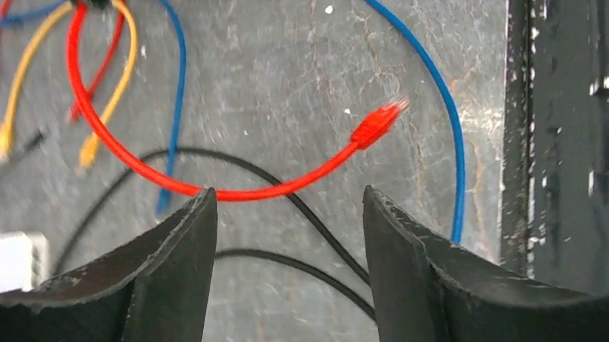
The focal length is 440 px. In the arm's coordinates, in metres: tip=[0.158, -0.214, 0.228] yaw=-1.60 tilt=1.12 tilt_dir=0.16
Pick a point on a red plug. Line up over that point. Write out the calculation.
Red plug: at (379, 120)
Spot straight below the gripper: (389, 219)
Gap right in the image ~ 0.015 m, after correcting for the viewing angle (in raw pixels, the point is left of the landing spot)
Gap up in the image ~ 0.051 m
Image right, in the arm's axes = (cos(yaw), sin(yaw)) = (cos(-1.60), sin(-1.60)) = (-0.029, -1.000)
Image up, in the arm's axes = (-sin(yaw), cos(yaw)) = (1.000, -0.029)
Move = gap right * image right + gap up * image up = 0.015 * (-0.029, -1.000) + 0.051 * (1.000, -0.029) = (0.051, -0.016) m
Goal = tip + move = (0.158, -0.214) + (0.051, -0.016) = (0.209, -0.230) m
Distance to move = sqrt(0.051**2 + (-0.016)**2) = 0.053 m
Lined up already (within 0.02 m)? 0.053 >= 0.02, so no
